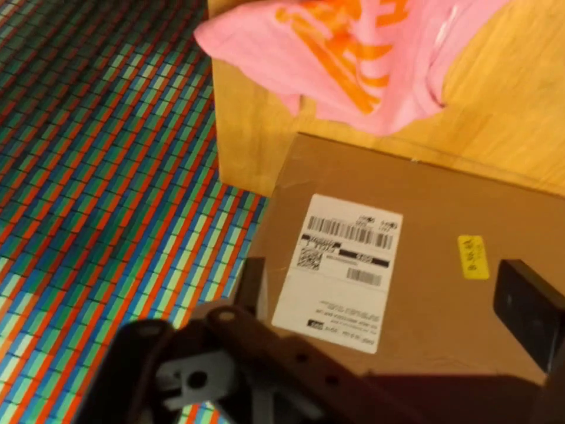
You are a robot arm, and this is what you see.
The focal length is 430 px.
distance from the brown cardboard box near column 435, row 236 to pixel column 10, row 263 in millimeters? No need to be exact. 852 mm.
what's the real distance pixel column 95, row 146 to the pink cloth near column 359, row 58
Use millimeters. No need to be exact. 864 mm.
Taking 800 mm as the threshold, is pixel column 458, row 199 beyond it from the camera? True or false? False.
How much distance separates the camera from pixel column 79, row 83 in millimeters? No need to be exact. 1122 mm.
